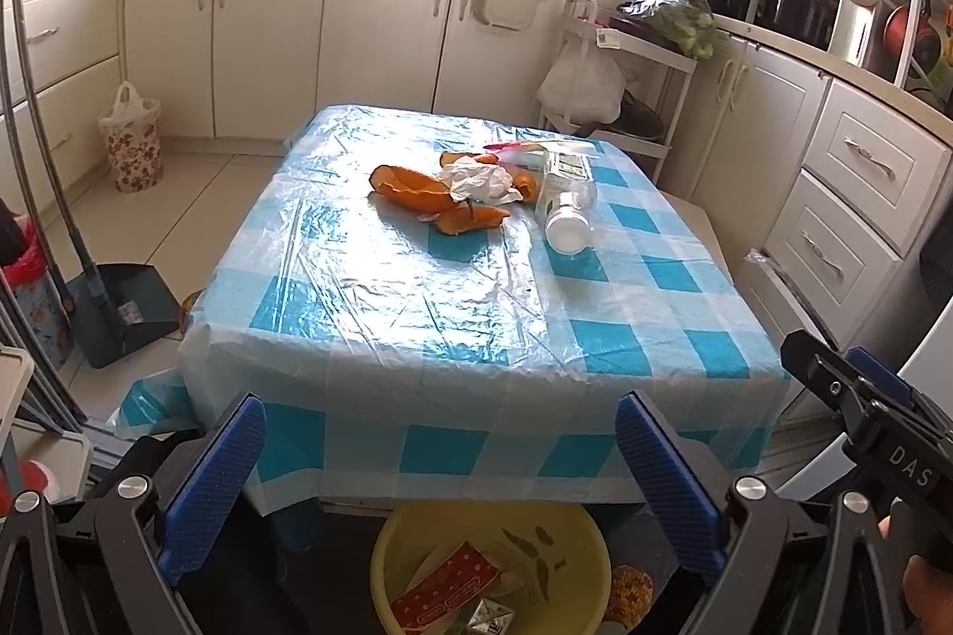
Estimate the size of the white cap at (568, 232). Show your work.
True size ≈ 4.3 cm
Endpoints: (568, 206), (568, 254)
Size in pixels = 254 - 206 = 48 px
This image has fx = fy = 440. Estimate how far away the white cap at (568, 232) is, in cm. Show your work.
Depth = focal length × true size / size in pixels = 440 × 4.3 / 48 = 39.4 cm
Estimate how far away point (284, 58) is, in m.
1.167
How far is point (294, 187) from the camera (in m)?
0.409
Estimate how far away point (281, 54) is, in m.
1.158
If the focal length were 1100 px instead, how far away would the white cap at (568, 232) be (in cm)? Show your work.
Depth = focal length × true size / size in pixels = 1100 × 4.3 / 48 = 98.5 cm
